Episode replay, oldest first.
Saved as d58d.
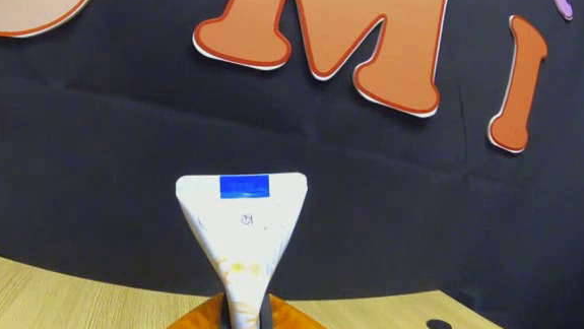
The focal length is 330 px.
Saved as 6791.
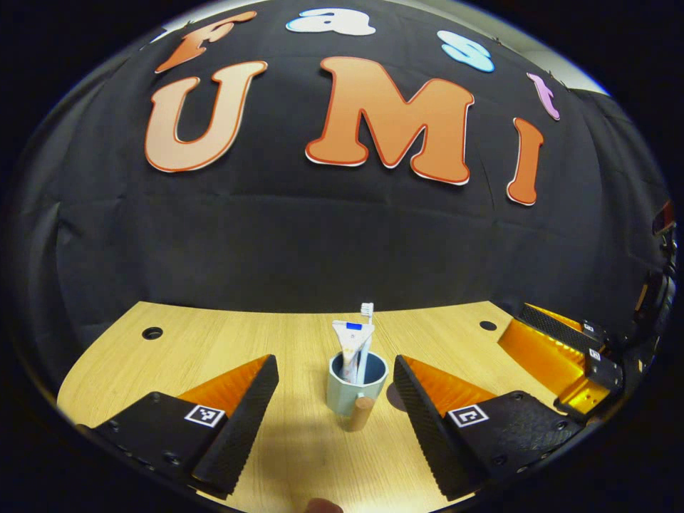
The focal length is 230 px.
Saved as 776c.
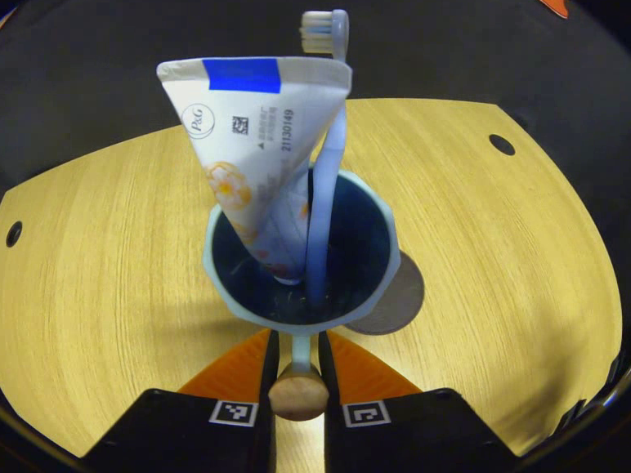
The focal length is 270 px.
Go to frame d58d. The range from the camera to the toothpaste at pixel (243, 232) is 12.9 centimeters.
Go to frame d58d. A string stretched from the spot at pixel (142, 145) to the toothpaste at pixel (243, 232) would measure 32.0 centimeters.
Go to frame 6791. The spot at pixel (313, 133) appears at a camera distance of 40.4 centimeters.
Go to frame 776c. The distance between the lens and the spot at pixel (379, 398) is 7.3 centimeters.
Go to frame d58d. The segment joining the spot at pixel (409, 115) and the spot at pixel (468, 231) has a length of 33.1 centimeters.
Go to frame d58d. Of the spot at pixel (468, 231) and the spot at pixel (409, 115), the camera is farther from the spot at pixel (468, 231).
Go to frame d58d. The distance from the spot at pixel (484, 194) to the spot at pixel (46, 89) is 79.4 centimeters.
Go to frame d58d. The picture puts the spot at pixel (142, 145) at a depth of 39.0 centimeters.
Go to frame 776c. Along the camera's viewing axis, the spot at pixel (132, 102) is 23.0 centimeters out.
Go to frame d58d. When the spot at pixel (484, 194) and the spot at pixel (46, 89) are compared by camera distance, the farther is the spot at pixel (484, 194).
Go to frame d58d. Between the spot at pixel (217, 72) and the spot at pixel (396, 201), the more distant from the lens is the spot at pixel (396, 201).
